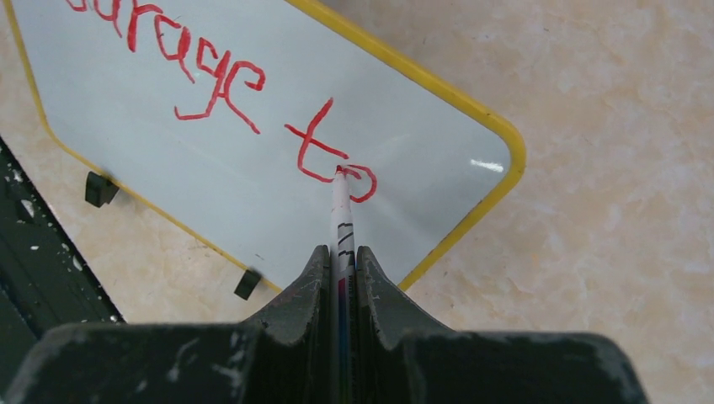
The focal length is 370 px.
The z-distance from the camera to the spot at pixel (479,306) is 32 centimeters.
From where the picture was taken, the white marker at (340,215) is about 16 centimeters away.
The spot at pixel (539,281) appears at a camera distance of 32 centimeters.
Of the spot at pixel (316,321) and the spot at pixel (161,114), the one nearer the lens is the spot at pixel (316,321).
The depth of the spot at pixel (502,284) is 32 centimeters.
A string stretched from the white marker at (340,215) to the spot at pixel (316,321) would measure 8 centimeters.
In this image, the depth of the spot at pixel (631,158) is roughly 33 centimeters.
